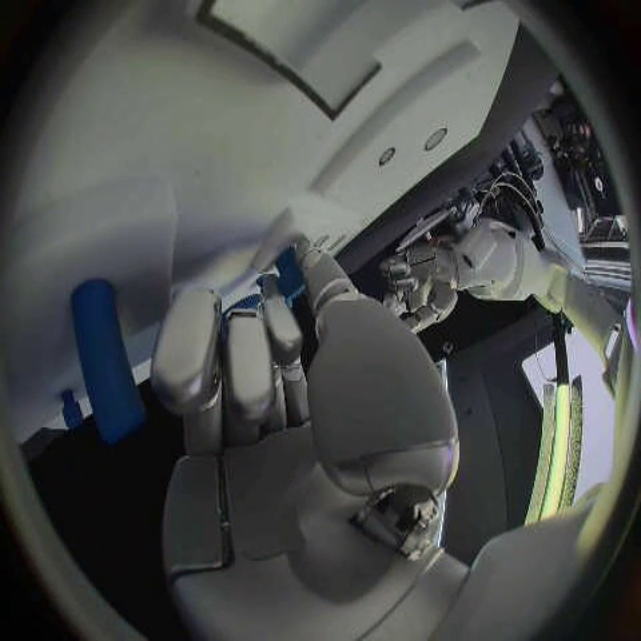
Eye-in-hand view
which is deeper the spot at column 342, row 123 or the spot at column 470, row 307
the spot at column 470, row 307

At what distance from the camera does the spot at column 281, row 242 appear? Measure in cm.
11.2 cm

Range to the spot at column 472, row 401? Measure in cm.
154.2 cm

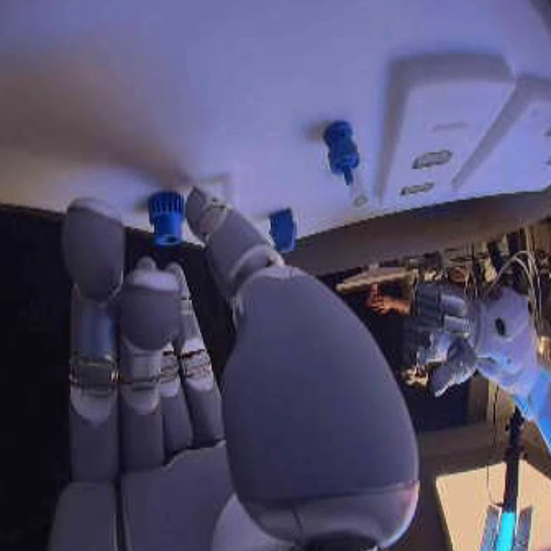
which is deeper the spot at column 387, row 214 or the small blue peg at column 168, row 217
the spot at column 387, row 214

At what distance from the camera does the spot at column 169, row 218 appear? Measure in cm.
10.8 cm

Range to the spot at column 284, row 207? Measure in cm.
16.5 cm

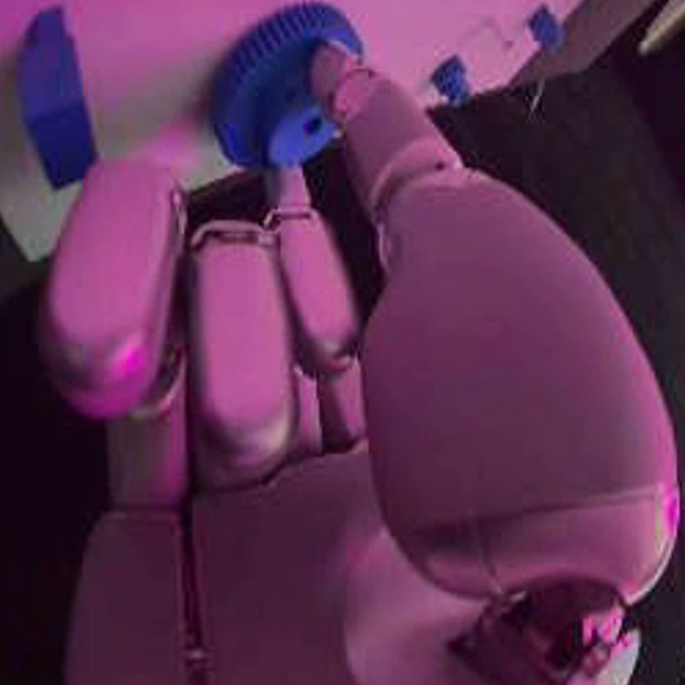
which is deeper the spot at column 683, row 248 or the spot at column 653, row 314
the spot at column 683, row 248

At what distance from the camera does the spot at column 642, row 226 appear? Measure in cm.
123.2 cm

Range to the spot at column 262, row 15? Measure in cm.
9.2 cm

